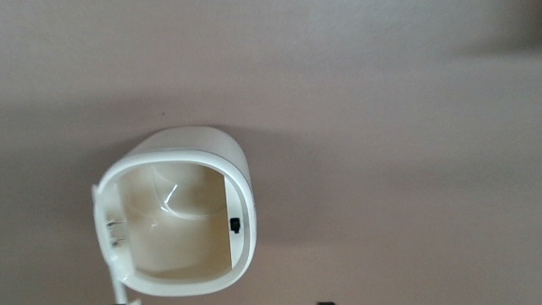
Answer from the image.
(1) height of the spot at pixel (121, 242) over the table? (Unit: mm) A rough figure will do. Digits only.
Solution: 132
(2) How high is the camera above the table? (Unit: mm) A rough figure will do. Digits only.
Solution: 387
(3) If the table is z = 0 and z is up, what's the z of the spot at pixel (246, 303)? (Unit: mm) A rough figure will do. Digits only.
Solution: 0
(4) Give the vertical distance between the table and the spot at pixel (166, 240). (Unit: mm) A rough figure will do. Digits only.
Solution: 72
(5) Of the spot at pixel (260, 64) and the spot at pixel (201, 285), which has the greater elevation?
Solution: spot at pixel (201, 285)
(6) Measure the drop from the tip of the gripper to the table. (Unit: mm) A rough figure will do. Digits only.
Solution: 261
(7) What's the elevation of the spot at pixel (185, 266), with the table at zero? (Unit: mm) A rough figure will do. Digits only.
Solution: 105
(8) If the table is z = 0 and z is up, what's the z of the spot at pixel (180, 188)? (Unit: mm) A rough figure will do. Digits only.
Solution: 29
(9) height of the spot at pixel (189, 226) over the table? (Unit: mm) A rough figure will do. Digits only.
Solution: 47
